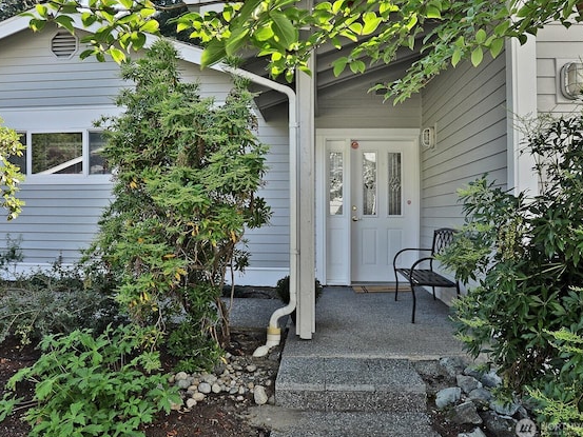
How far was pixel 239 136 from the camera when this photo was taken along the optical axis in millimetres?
2496

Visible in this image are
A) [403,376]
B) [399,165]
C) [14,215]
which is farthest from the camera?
[399,165]

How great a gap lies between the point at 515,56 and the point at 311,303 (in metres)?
2.25

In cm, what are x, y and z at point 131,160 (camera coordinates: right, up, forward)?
(-104, 38, 249)

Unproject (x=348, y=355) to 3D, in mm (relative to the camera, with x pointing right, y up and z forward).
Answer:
(391, -947, 2709)

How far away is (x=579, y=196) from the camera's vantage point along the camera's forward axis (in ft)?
4.39

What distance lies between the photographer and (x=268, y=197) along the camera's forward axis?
5.09 metres

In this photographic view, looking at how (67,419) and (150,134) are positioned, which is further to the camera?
(150,134)

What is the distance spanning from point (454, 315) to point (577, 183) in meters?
0.92

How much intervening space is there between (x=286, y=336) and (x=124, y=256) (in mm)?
1504

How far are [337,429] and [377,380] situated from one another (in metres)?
0.42

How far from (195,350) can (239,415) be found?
52 centimetres

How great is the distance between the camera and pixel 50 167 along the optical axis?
5.22 meters

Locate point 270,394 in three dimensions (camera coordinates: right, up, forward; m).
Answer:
(-0.13, -1.09, 2.40)

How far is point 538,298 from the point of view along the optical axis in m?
1.40

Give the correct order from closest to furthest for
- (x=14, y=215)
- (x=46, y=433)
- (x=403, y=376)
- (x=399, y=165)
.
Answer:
(x=46, y=433) < (x=403, y=376) < (x=14, y=215) < (x=399, y=165)

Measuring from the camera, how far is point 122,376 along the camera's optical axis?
187 cm

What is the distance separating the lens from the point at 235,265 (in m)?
2.91

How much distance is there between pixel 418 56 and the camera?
14.0ft

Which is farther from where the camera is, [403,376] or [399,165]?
[399,165]

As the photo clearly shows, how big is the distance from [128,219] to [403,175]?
3.72 metres

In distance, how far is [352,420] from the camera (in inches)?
85.5

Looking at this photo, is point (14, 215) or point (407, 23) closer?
point (407, 23)
